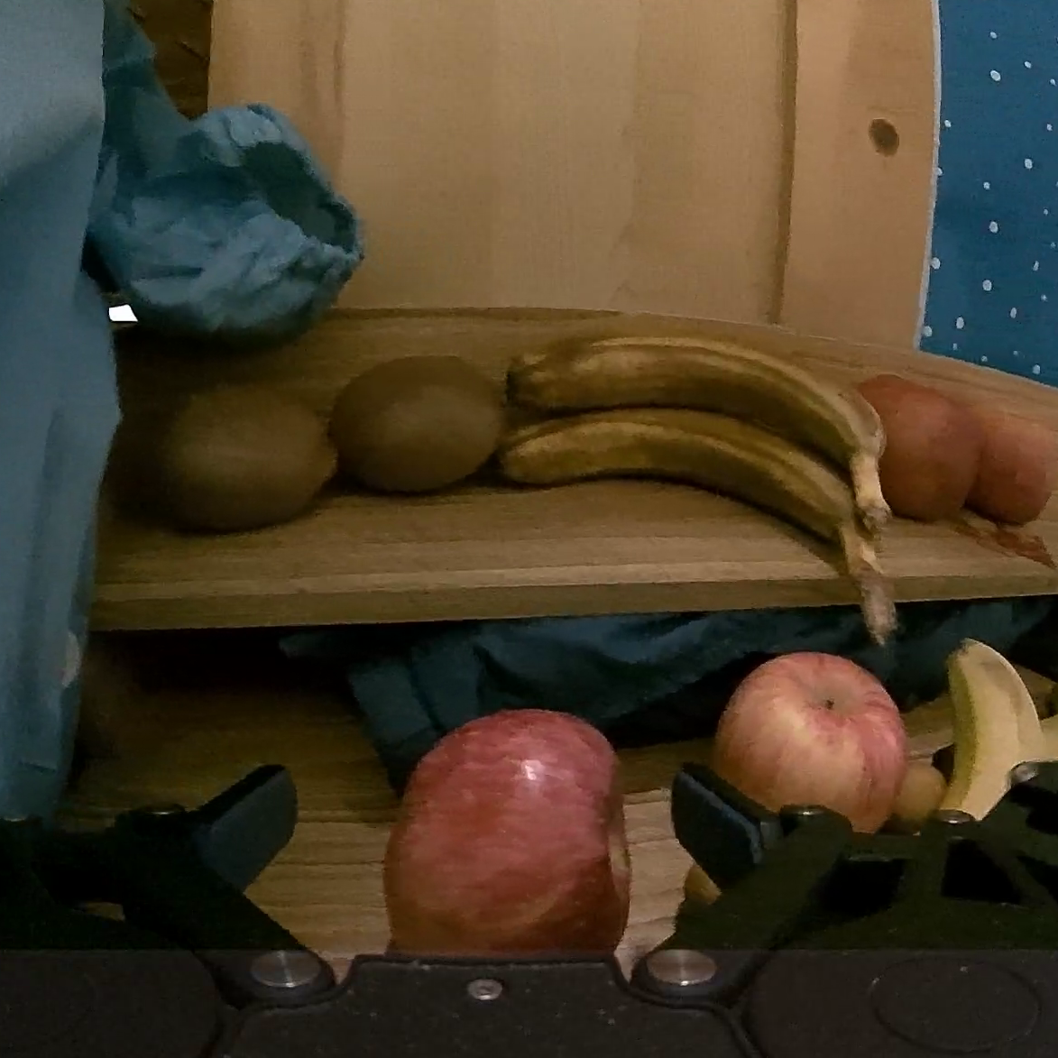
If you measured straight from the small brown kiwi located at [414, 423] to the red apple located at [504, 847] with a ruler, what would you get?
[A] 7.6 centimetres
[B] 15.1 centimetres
[B] 15.1 centimetres
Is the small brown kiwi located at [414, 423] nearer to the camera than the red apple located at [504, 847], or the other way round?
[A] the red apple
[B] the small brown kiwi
[A] the red apple
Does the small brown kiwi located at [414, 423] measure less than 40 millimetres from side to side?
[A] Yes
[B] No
[B] No
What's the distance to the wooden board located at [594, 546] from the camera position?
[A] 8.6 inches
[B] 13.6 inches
[A] 8.6 inches
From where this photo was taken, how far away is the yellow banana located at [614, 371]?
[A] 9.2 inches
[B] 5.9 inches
[A] 9.2 inches
